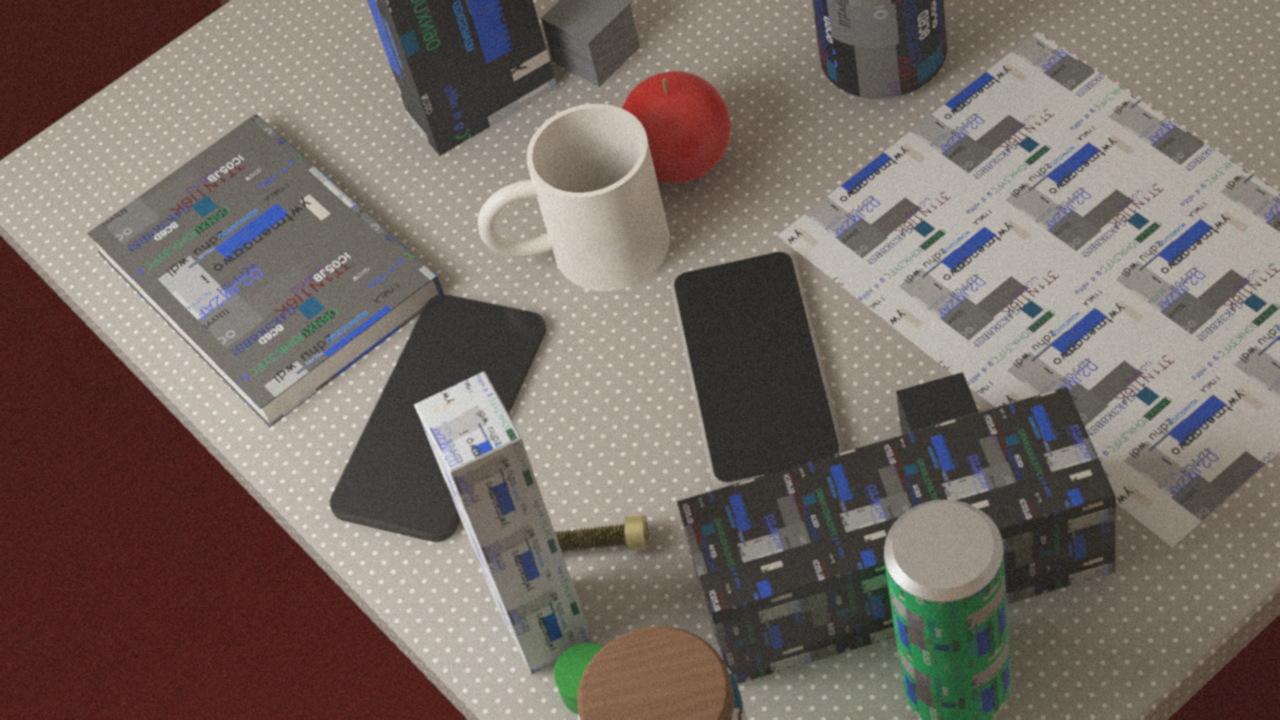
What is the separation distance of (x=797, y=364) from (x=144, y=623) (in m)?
1.00

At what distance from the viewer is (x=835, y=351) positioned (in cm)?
130.0

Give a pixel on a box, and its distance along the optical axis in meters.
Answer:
[505,519], 1.104 meters

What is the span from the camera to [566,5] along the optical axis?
1434 mm

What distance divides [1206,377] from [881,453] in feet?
0.66

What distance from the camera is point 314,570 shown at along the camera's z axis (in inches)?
83.39

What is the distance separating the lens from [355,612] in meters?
2.09

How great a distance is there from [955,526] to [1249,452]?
0.762ft

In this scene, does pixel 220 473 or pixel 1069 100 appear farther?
pixel 220 473

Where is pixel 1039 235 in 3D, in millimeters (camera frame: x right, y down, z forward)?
(223, -69, 1325)

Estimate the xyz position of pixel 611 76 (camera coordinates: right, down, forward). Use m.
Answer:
(-0.017, -0.173, 1.447)

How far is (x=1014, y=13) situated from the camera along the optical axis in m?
1.43

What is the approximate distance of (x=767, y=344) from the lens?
130.0cm

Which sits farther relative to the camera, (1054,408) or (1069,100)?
(1069,100)

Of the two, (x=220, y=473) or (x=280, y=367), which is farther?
(x=220, y=473)

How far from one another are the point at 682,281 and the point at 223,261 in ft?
0.89

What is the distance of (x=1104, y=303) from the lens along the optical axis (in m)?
1.29

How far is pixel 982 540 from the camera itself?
3.482ft

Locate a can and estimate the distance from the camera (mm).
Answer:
(950, 611), 1058 mm
